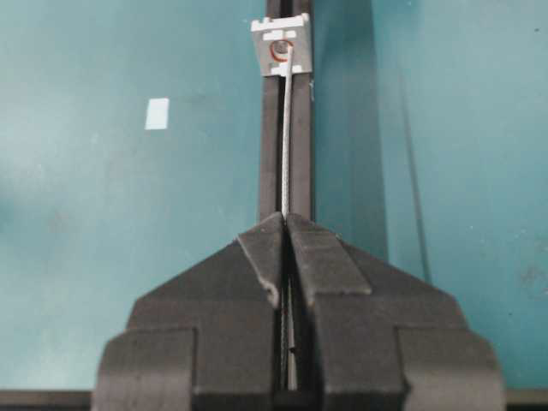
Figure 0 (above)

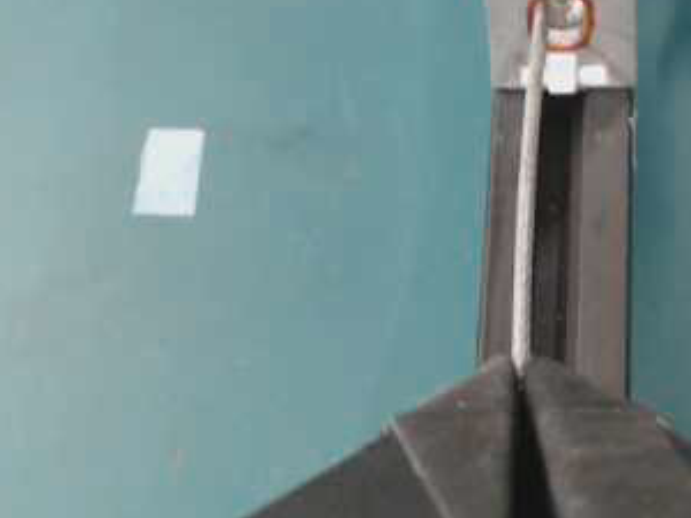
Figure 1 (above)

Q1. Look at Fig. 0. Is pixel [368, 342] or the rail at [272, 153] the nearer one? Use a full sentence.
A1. Of pixel [368, 342] and the rail at [272, 153], the shallower in depth is pixel [368, 342].

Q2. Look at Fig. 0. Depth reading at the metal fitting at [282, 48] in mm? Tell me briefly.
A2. The depth of the metal fitting at [282, 48] is 210 millimetres.

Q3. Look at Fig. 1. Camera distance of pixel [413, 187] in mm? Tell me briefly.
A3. Looking through the camera, pixel [413, 187] is about 255 millimetres away.

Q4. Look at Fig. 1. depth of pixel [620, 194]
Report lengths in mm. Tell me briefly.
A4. Pixel [620, 194] sits 202 millimetres from the camera.

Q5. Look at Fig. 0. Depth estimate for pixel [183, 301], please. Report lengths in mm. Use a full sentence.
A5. The distance between the camera and pixel [183, 301] comes out to 94 millimetres.

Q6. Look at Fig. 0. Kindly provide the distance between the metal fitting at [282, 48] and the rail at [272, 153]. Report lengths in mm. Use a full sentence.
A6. The distance separating the metal fitting at [282, 48] and the rail at [272, 153] is roughly 40 millimetres.

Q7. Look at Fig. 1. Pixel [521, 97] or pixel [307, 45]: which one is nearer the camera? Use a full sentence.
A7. From the camera's viewpoint, the closer of pixel [521, 97] and pixel [307, 45] is pixel [521, 97].

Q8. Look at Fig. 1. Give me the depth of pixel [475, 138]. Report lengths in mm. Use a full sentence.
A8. The distance between the camera and pixel [475, 138] comes out to 258 millimetres.

